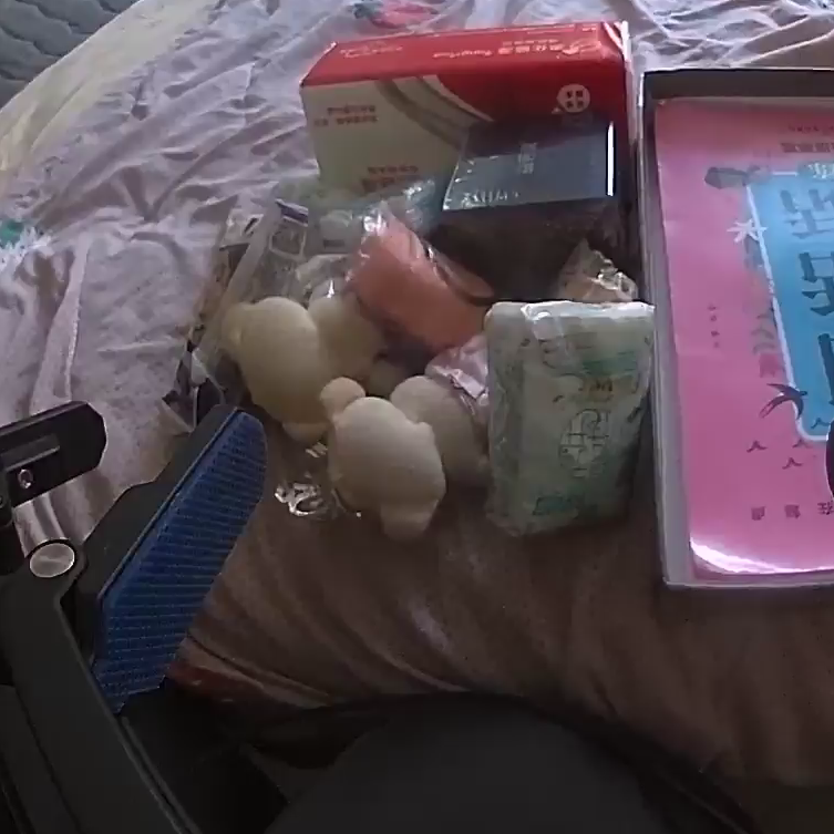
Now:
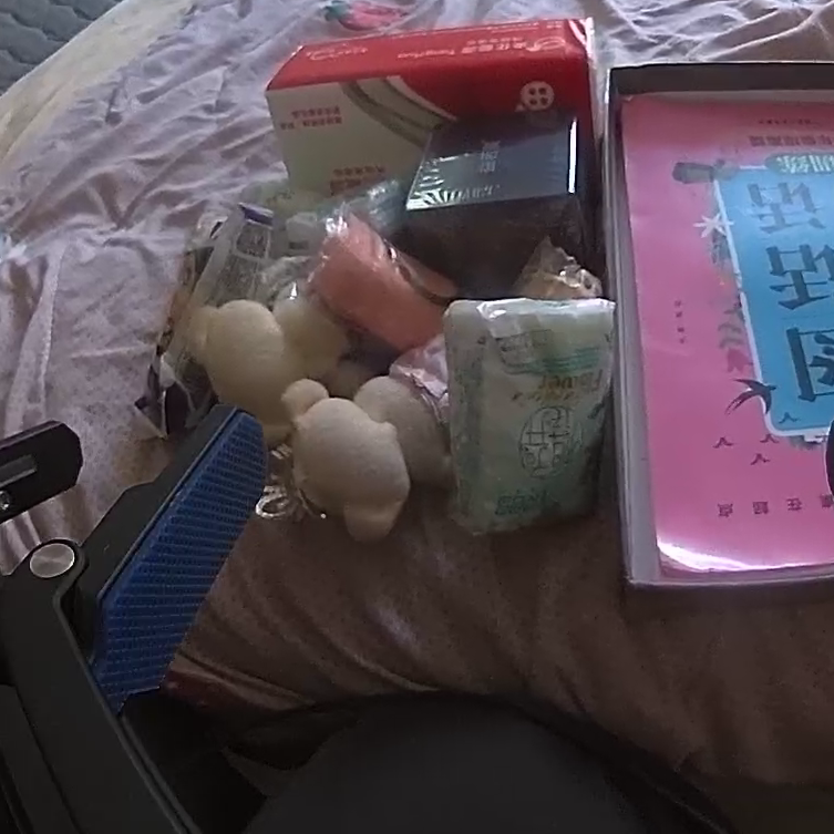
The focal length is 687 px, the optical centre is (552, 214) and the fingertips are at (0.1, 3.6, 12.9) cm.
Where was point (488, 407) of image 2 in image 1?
[530, 408]
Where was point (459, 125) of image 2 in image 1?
[494, 126]
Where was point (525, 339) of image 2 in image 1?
[567, 341]
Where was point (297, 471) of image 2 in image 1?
[332, 470]
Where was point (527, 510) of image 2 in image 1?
[565, 511]
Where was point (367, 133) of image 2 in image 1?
[402, 132]
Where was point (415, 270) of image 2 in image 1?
[452, 271]
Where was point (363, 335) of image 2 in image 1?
[400, 334]
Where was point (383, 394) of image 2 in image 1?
[420, 394]
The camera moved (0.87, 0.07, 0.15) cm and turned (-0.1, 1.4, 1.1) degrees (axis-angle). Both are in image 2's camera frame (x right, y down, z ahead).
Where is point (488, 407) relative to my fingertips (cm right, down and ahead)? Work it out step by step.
Same point in image 1: (530, 408)
Lens distortion: small
Corrected for the turn = (530, 408) rotated by (0.1, -1.4, -1.1) degrees = (517, 407)
Disparity in x = 517 - 488 = 29 px
Pixels from centre = 517 - 552 = -35 px
Depth = (focal length · move right - pixels from centre · move ahead) / disparity = (687 · 0.87 - (-35) · 0.15) / 29 = (597.69 - (-5.25)) / 29 = 602.94 / 29 = 20.8 cm
Right of the camera ≈ -2.0 cm
Down from the camera ≈ 6.0 cm
From the fingertips = (right, down, depth) - fingertips = (-2.0, 6.0, 20.8) - (0.1, 3.6, 12.9) = (-2.1, 2.4, 7.9) cm
Between the fingers? no
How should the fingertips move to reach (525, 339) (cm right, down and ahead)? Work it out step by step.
Same point in image 1: (567, 341)
Lens distortion: small
Corrected for the turn = (567, 341) rotated by (0.1, -1.4, -1.1) degrees = (553, 340)
Disparity in x = 553 - 525 = 28 px
Pixels from centre = 553 - 552 = 1 px
Depth = (focal length · move right - pixels from centre · move ahead) / disparity = (687 · 0.87 - 1 · 0.15) / 28 = (597.69 - 0.15) / 28 = 597.54 / 28 = 21.3 cm
Right of the camera = (x - centre x) · depth / focal length = (525 - 552) · 21.3 / 687 = -0.8 cm
Down from the camera = (y - centre y) · depth / focal length = (339 - 214) · 21.3 / 687 = 3.9 cm
From the fingertips = (right, down, depth) - fingertips = (-0.8, 3.9, 21.3) - (0.1, 3.6, 12.9) = (-0.9, 0.3, 8.4) cm
Between the fingers? no
